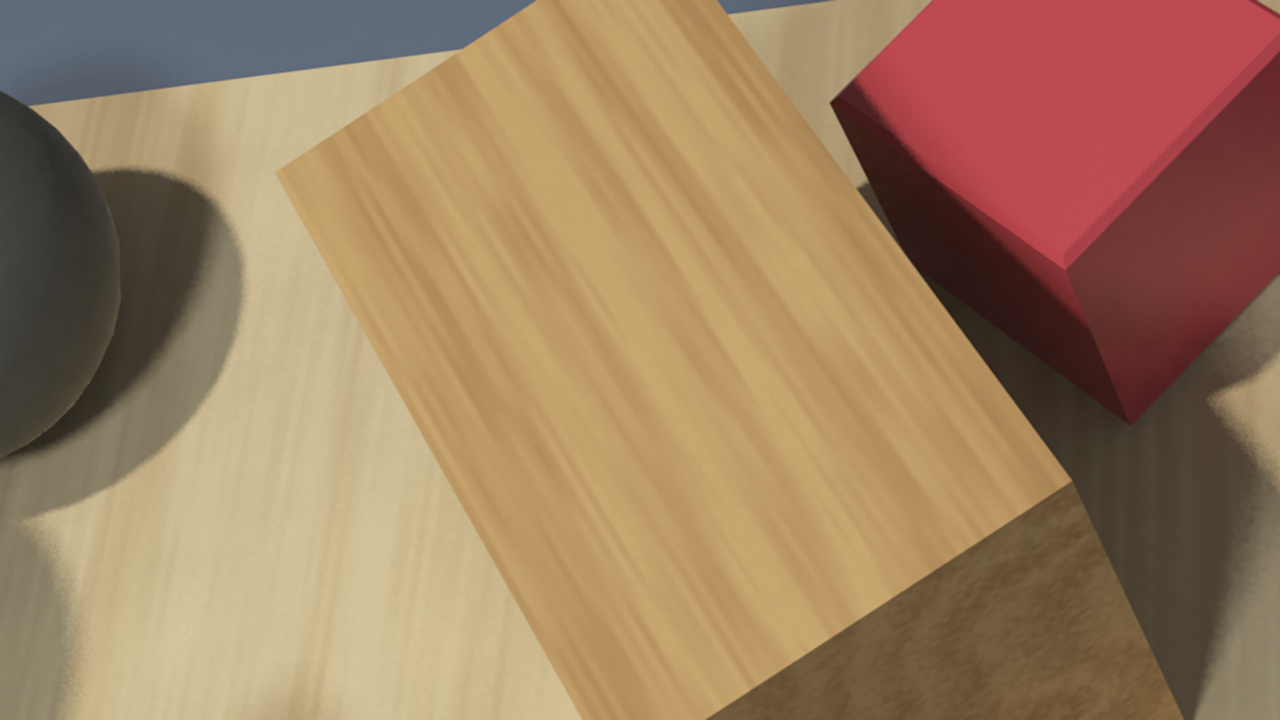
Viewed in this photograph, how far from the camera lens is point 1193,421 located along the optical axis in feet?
1.316

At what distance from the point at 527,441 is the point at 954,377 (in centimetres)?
5.2

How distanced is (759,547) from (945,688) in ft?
0.099

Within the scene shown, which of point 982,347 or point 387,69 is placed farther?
point 387,69

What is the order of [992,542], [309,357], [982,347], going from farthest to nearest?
[309,357] → [982,347] → [992,542]

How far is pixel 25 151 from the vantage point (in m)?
0.436

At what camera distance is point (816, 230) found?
349mm

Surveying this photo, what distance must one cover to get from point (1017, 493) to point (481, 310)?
0.074 m

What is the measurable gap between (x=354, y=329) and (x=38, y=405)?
0.050 metres

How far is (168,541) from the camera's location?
0.450 m

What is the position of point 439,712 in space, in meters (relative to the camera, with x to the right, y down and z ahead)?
(-0.029, 0.050, 0.419)

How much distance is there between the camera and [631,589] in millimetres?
333

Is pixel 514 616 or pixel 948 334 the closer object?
pixel 948 334

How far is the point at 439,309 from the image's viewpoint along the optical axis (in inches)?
14.24

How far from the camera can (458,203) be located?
36.9cm

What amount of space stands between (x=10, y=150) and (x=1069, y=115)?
0.521 feet

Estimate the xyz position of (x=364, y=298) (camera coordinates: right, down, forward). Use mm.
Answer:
(-34, -8, 367)

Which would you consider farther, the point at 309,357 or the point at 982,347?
the point at 309,357

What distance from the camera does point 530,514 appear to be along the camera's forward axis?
1.123ft

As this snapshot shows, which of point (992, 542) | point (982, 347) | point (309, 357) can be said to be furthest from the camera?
point (309, 357)

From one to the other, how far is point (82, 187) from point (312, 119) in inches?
2.03

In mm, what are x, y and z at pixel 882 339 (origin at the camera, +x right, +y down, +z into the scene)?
(28, -2, 338)

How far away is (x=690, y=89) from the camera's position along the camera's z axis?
0.366 metres
